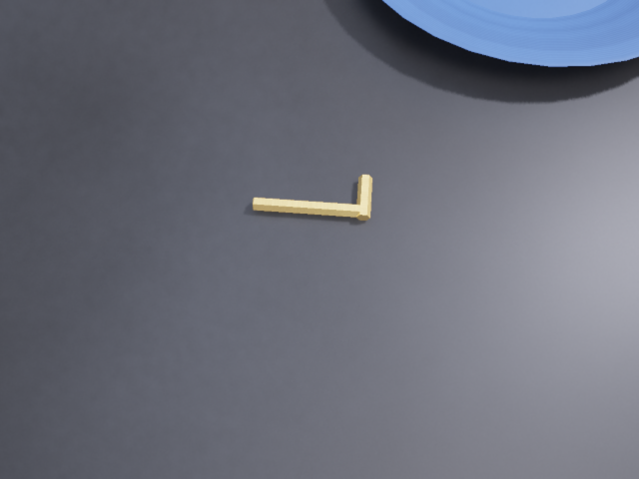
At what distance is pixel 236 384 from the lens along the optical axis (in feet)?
0.772

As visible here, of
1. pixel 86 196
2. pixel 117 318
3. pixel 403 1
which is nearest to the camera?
pixel 117 318

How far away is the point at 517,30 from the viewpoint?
297 millimetres

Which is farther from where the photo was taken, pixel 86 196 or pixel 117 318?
pixel 86 196

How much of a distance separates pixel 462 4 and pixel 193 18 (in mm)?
142

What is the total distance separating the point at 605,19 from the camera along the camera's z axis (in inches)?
11.88

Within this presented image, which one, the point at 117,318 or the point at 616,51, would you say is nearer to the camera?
the point at 117,318

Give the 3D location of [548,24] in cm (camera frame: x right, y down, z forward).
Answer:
(11.7, -11.0, 30.3)

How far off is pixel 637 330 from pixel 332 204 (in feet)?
0.447

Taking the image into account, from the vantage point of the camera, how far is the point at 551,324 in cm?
24.4

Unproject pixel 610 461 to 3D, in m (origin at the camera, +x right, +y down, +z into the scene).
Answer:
(0.109, 0.083, 0.222)

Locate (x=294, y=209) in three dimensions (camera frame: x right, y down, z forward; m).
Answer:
(-0.011, -0.013, 0.263)

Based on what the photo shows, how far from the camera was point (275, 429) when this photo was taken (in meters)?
0.228

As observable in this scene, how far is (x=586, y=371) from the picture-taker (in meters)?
0.236

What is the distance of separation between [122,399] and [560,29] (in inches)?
10.59

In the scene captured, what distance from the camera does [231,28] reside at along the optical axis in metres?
0.313

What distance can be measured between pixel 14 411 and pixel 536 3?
0.313 meters

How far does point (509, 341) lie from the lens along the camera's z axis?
242 mm

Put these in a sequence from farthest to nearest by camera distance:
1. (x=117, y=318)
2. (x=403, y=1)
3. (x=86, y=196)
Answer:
(x=403, y=1) → (x=86, y=196) → (x=117, y=318)

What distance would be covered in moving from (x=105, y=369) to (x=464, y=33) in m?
0.224

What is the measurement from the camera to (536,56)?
0.919ft

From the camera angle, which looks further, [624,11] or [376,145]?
[624,11]

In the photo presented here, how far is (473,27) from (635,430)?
196mm
